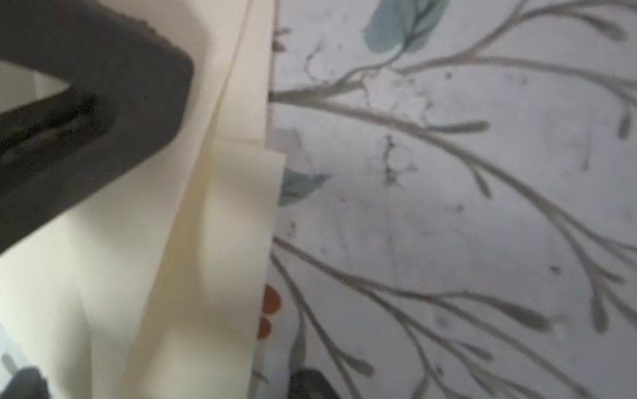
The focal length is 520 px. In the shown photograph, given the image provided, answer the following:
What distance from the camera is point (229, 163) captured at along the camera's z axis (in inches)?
3.81

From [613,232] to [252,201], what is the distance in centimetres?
6.0

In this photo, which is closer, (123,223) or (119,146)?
(119,146)

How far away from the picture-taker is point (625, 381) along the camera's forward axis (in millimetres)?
110

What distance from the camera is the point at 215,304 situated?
102 mm

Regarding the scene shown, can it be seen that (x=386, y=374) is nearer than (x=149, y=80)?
No

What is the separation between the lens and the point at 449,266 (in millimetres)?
104

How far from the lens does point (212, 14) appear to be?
0.299 ft

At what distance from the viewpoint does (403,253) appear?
0.10 metres

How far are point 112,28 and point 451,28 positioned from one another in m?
0.06

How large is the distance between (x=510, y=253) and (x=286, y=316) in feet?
0.13

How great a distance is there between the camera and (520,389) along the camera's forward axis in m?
0.11

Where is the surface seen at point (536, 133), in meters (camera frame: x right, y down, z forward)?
(0.035, -0.012, 0.101)

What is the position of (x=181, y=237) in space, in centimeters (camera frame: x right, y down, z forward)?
(-2.7, 0.7, 9.9)

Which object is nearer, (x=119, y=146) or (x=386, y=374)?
(x=119, y=146)

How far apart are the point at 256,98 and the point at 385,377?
5.3 cm

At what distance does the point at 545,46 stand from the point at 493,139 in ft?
0.06

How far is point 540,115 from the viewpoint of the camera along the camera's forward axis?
0.10m

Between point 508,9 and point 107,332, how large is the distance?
0.09m

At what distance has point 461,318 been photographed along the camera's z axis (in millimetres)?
106

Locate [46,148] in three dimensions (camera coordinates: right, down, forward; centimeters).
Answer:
(-3.8, -0.6, 6.5)
